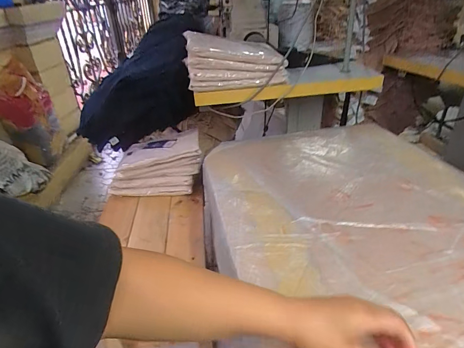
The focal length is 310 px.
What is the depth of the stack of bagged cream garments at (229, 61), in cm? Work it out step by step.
Edges: (184, 61), (287, 61)
True span ≈ 28.4 cm
Apparent span = 287 - 184 = 103 px
Depth = focal length · true span / apparent span = 310 · 28.4 / 103 = 85.5 cm
